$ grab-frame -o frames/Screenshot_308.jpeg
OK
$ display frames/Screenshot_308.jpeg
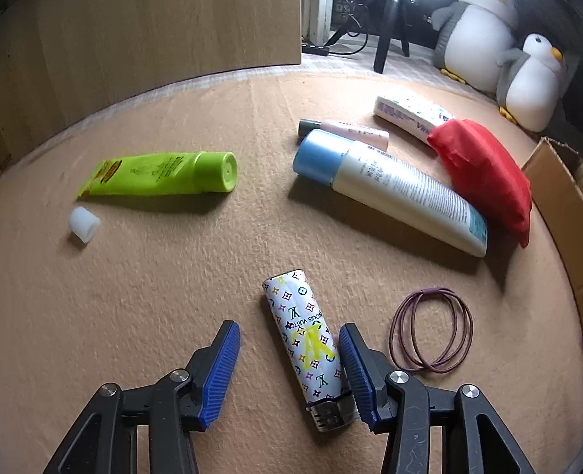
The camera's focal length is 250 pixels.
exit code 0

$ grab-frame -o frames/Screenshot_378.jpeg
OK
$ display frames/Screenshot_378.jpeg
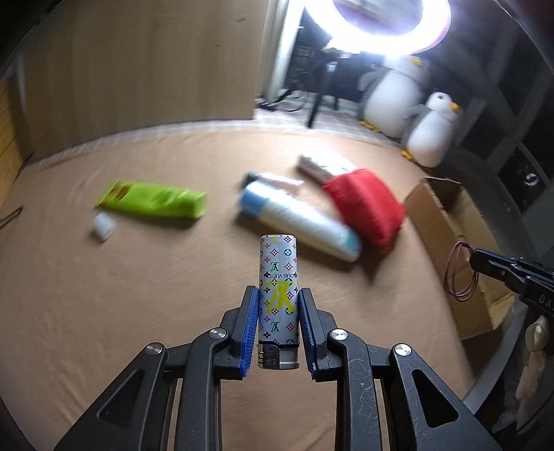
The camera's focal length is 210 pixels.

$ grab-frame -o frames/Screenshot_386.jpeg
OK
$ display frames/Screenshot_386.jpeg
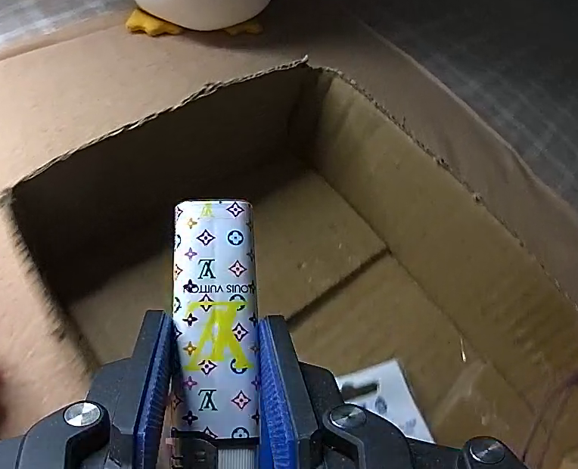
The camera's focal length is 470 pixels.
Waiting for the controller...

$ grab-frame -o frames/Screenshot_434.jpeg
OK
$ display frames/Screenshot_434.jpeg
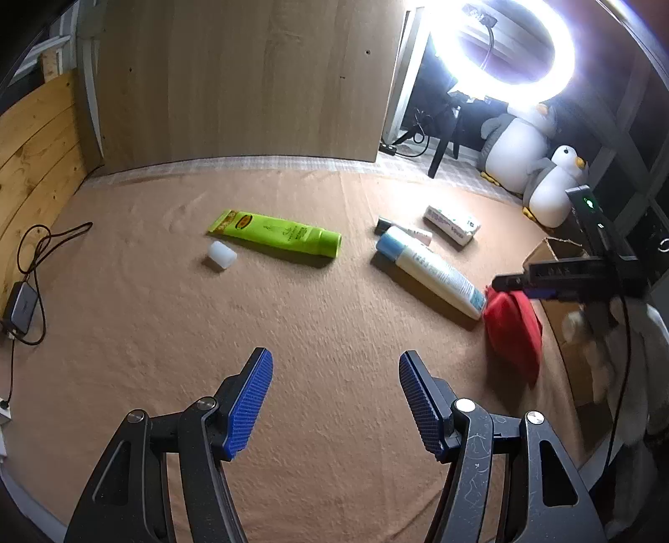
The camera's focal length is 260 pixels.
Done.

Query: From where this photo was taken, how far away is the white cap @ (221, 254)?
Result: Roughly 24.9 centimeters.
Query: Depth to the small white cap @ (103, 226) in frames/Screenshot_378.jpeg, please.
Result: Roughly 18.4 centimeters.
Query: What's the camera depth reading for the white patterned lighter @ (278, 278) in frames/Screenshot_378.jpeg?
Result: Roughly 11.8 centimeters.
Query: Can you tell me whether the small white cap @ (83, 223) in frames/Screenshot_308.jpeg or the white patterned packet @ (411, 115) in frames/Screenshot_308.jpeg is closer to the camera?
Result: The small white cap.
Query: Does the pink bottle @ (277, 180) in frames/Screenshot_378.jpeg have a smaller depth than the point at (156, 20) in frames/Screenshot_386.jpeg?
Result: Yes.
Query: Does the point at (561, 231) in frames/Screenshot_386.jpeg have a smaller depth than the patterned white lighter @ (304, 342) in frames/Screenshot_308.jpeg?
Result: No.
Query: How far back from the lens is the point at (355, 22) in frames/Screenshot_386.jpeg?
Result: Roughly 38.4 centimeters.
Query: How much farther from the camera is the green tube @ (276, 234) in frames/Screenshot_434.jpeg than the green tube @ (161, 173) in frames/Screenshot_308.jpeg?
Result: 11.2 centimeters.
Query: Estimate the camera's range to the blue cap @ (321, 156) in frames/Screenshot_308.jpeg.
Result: Roughly 15.1 centimeters.
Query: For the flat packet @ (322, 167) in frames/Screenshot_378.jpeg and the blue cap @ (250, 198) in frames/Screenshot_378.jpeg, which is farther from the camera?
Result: The flat packet.
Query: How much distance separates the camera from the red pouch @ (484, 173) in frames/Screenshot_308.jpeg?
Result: Roughly 13.2 centimeters.
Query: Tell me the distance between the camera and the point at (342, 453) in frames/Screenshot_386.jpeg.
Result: Roughly 8.0 centimeters.
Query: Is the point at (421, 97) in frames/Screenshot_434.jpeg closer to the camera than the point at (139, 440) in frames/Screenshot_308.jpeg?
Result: No.
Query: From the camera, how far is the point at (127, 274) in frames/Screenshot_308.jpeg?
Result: Roughly 13.5 centimeters.
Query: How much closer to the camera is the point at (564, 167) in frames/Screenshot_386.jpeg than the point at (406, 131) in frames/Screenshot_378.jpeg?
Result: 6.0 centimeters.
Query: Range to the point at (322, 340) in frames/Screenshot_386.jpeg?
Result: Roughly 21.2 centimeters.
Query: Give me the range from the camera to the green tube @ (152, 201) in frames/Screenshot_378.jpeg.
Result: Roughly 21.1 centimeters.
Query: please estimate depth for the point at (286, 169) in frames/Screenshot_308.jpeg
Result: Roughly 17.9 centimeters.
